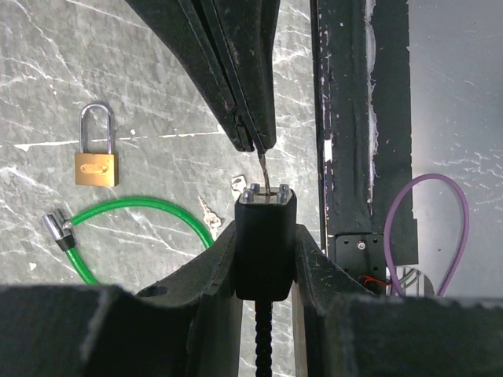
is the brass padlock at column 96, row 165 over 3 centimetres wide Yes.
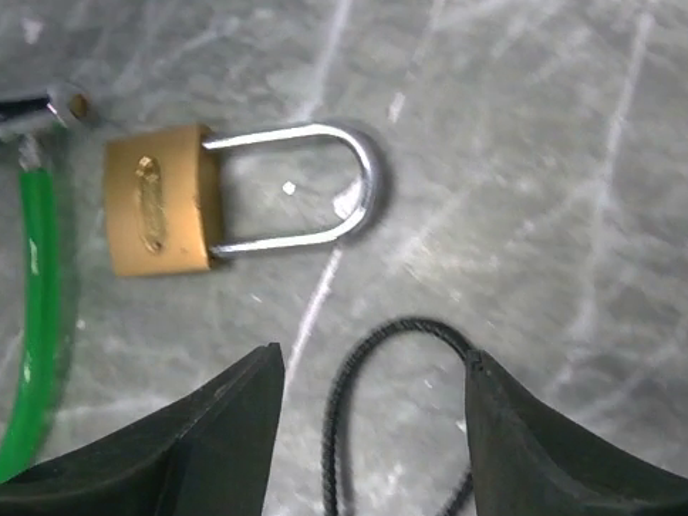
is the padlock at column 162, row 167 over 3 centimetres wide Yes.
